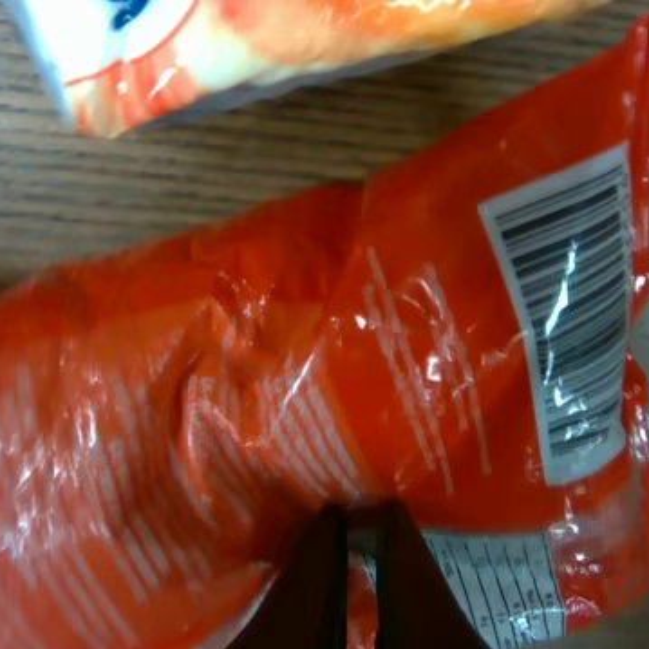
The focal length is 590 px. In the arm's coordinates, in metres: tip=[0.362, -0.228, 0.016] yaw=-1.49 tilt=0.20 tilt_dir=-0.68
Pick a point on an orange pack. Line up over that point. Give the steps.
Orange pack: at (75, 443)
Spot straight below the gripper: (341, 451)
Offset right in the picture ≈ -0.043 m
Offset up in the picture ≈ 0.018 m
Picture right, in the arm's axes = (cos(yaw), sin(yaw)) = (cos(-1.49), sin(-1.49)) = (0.081, -0.997)
Picture up, in the arm's axes = (-sin(yaw), cos(yaw)) = (0.997, 0.081)
Move = offset right × picture right + offset up × picture up = -0.043 × (0.081, -0.997) + 0.018 × (0.997, 0.081) = (0.014, 0.044) m
New position = tip + move = (0.362, -0.228) + (0.014, 0.044) = (0.376, -0.184) m
Distance to move = √(0.014² + 0.044²) = 0.046 m
Lined up before the move (within 0.02 m)? 0.046 ≥ 0.02, so no
